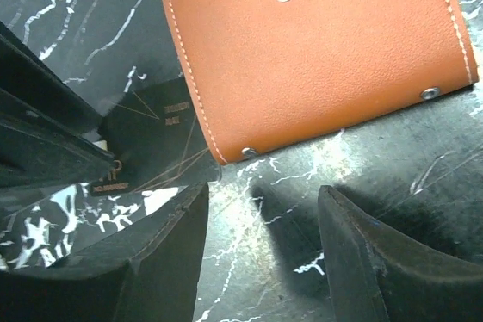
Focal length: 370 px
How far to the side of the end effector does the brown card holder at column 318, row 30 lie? 0.021m to the right
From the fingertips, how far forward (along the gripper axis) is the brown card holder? 0.038m
